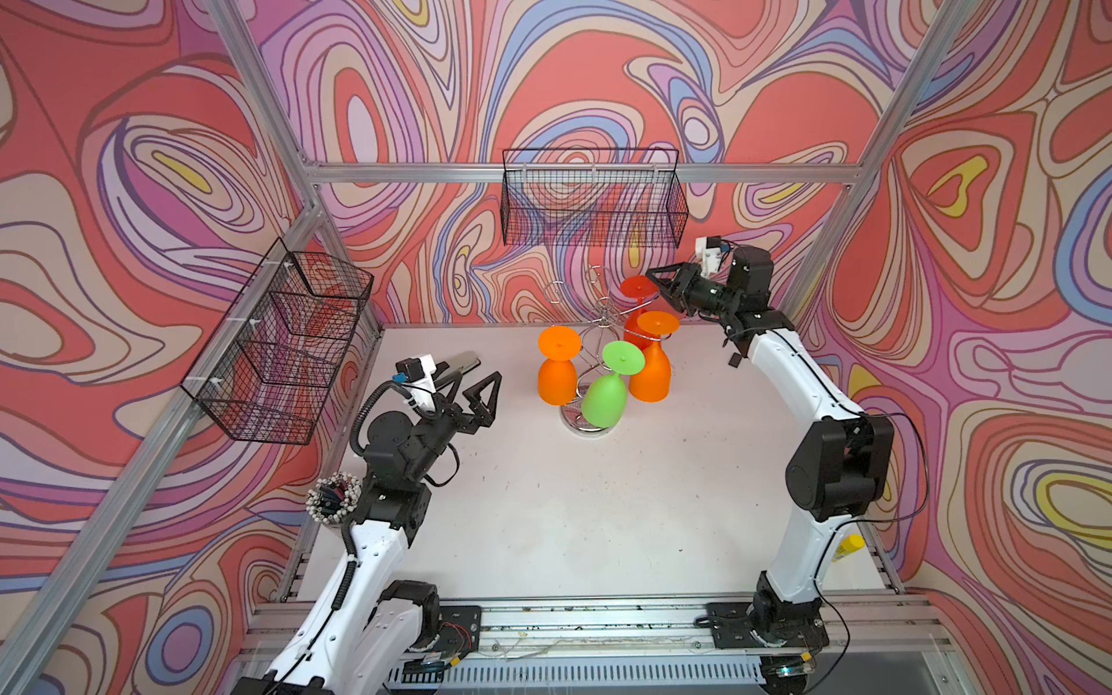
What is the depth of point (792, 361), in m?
0.597
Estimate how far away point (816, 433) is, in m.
0.508
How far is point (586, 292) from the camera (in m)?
1.209
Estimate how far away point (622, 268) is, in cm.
115.0
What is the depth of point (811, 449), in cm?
51.8
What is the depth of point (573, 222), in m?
1.047
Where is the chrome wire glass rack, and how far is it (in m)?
(592, 287), 1.199 m
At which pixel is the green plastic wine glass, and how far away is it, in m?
(603, 405), 0.794 m
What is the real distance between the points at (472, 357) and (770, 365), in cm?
75.1
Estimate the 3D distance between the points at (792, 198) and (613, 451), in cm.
73.2
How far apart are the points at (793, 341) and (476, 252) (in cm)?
78.0
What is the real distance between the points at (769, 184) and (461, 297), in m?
0.829
